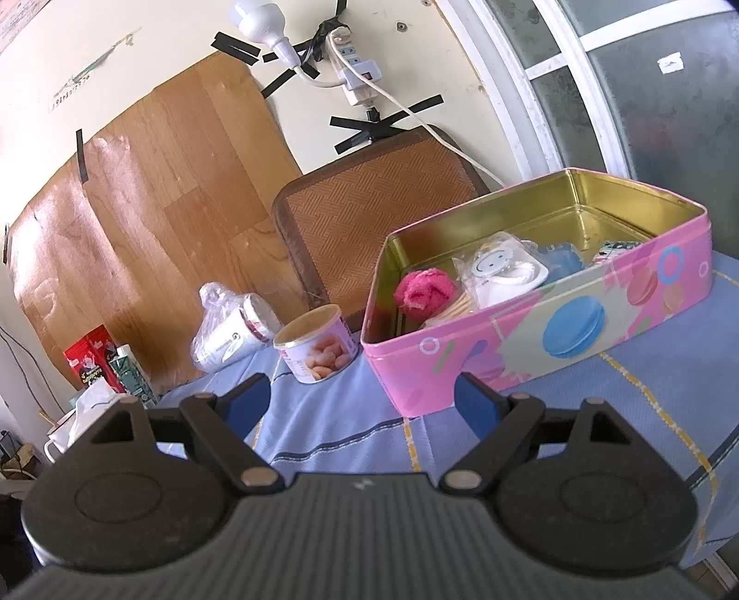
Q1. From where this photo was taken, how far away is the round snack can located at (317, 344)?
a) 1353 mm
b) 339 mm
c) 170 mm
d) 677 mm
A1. b)

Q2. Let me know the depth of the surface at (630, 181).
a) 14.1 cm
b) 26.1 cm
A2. b)

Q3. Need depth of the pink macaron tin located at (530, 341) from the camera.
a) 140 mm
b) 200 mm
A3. b)

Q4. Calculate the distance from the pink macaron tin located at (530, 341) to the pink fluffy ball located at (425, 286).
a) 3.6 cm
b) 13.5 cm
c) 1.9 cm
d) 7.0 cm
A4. b)

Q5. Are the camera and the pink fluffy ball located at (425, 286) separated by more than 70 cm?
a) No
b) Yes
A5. a)

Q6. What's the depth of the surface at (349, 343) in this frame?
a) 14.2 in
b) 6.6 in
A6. a)

